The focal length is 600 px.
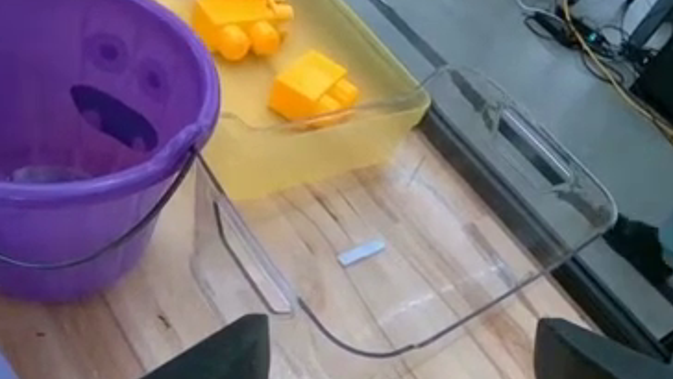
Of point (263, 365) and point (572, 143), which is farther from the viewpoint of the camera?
point (572, 143)

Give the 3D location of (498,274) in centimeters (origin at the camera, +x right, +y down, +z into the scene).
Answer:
(13.1, 6.9, 48.0)

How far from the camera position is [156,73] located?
0.358 metres

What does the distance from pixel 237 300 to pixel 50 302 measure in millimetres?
110

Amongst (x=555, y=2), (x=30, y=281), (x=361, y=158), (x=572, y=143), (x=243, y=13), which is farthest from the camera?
(x=555, y=2)

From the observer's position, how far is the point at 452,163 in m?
0.555

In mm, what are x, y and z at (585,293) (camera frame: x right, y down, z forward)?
(203, 84, 481)

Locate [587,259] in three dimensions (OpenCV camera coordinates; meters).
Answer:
(0.217, 0.061, 0.513)

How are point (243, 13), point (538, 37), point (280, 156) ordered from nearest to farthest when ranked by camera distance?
point (280, 156), point (243, 13), point (538, 37)

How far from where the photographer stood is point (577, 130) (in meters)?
2.415

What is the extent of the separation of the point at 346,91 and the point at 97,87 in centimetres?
22.1

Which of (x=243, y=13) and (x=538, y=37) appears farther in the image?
(x=538, y=37)

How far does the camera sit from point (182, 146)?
0.892 feet

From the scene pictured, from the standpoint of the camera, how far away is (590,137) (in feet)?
7.913

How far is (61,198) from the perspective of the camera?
9.54 inches

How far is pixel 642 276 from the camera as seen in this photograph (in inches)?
75.25

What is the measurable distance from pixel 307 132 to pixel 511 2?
2.883 metres

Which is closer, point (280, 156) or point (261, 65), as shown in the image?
point (280, 156)

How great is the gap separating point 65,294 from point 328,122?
21.0 centimetres

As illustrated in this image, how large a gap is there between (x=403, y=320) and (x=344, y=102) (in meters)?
0.204

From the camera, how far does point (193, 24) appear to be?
0.547m

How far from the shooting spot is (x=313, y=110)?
19.85 inches

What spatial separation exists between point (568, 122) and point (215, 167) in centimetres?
228.9
